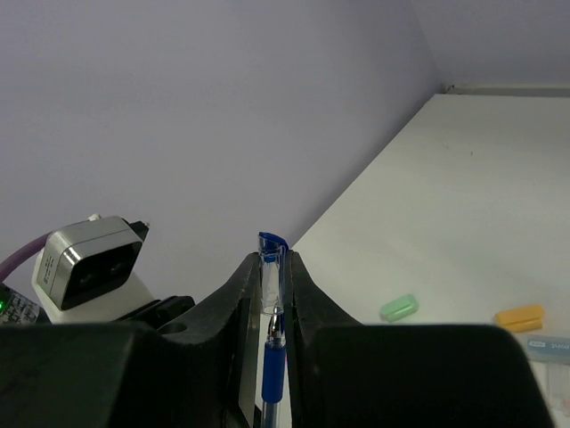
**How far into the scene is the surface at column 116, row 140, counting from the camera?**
Its depth is about 51.3 centimetres.

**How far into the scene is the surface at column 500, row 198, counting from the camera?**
Its depth is about 47.9 centimetres.

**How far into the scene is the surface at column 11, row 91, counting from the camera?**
Its depth is about 43.7 centimetres.

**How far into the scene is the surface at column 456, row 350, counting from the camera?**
Its depth is about 3.2 centimetres.

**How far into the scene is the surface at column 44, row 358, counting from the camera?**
Its depth is about 3.2 centimetres.

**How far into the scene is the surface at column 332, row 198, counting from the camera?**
Its depth is about 72.0 centimetres.

